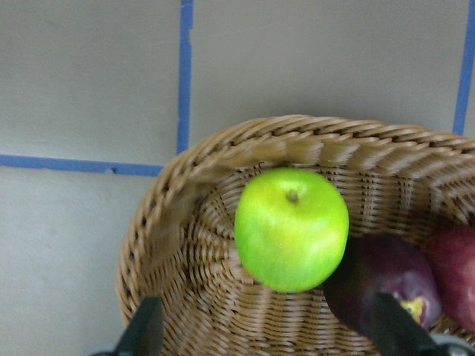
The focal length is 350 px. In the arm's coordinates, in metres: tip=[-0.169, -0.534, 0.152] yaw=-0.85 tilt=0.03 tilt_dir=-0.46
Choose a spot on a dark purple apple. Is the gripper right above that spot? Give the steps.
Dark purple apple: pixel (378, 262)
Going straight down, the gripper lands at: (254, 253)
Offset right in the image ~ 0.088 m
Offset up in the image ~ -0.012 m
Image right, in the arm's axes = (cos(yaw), sin(yaw)) = (cos(-0.85), sin(-0.85)) = (0.660, -0.751)
Image up, in the arm's axes = (-sin(yaw), cos(yaw)) = (0.751, 0.660)
Move = offset right * image right + offset up * image up = 0.088 * (0.660, -0.751) + (-0.012) * (0.751, 0.660) = (0.049, -0.074) m
Goal = tip + move = (-0.169, -0.534) + (0.049, -0.074) = (-0.120, -0.608) m
Distance to move = sqrt(0.049**2 + (-0.074)**2) = 0.089 m
Lined up (within 0.02 m)? 0.089 >= 0.02, so no
